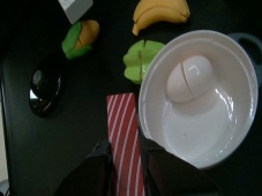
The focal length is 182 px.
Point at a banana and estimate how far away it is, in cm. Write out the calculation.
Position in the image: (159, 7)
Opposite edges: (132, 16), (186, 2)
Apparent span = √((186 − 132)² + (16 − 2)²) = 56 px
True span ≈ 8.4 cm
Distance from the camera = focal length × true span / apparent span = 182 × 8.4 / 56 = 27.3 cm
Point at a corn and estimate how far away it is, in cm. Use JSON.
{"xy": [81, 37], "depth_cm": 34.6}
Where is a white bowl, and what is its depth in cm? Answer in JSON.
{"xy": [211, 118], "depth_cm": 21.7}
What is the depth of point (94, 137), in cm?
30.7
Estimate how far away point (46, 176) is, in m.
0.348
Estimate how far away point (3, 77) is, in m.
0.559
